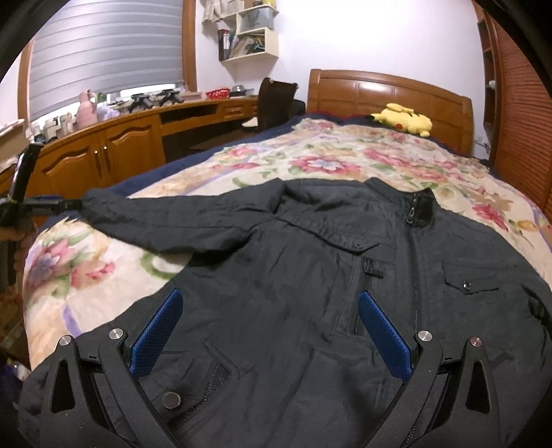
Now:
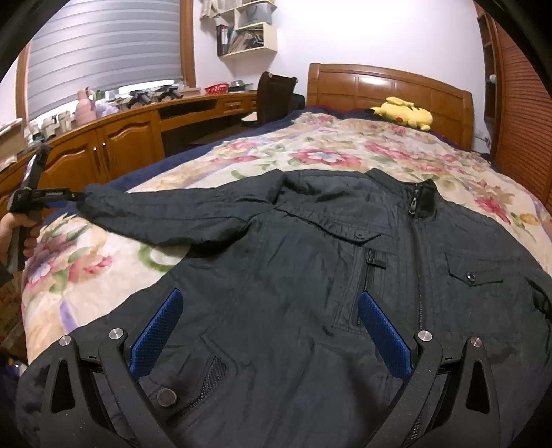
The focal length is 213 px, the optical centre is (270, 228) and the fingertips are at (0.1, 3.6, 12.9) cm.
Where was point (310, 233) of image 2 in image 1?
[309, 242]
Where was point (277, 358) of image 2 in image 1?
[277, 364]
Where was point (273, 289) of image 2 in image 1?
[274, 297]
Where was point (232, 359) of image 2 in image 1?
[234, 365]
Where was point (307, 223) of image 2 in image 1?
[307, 233]
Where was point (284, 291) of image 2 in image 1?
[284, 298]
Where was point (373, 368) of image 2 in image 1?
[369, 374]
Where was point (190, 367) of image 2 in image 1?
[193, 372]
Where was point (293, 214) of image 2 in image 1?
[293, 224]
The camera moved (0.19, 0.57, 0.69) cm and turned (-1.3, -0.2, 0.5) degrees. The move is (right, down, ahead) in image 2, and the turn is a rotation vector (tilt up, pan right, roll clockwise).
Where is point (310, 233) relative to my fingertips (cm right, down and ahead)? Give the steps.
Same point in image 1: (309, 242)
Lens distortion: small
With the camera's turn undone = (309, 242) rotated by (1.3, 0.2, -0.5) degrees = (310, 237)
Disparity in y = 237 − 233 = 4 px, too small to triangulate
Depth ≈ 24.8 cm
Right of the camera = (x − centre x) × depth / focal length = (310 − 270) × 24.8 / 213 = 4.7 cm
Down from the camera = (y − centre y) × depth / focal length = (233 − 228) × 24.8 / 213 = 0.6 cm
From the fingertips = (right, down, depth) − fingertips = (4.7, 0.6, 24.8) − (0.1, 3.6, 12.9) = (4.6, -3.0, 11.9) cm
If I closed now, would that point be between the fingertips? no
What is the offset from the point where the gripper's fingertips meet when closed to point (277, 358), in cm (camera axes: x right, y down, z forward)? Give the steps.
Same point in image 1: (277, 364)
Lens distortion: too large to triangulate
Depth ≈ 13.5 cm
Right of the camera ≈ 0.6 cm
Down from the camera ≈ 9.6 cm
From the fingertips = (right, down, depth) − fingertips = (0.6, 9.6, 13.5) − (0.1, 3.6, 12.9) = (0.5, 6.0, 0.6) cm
If I closed now, would that point be between the fingertips? no
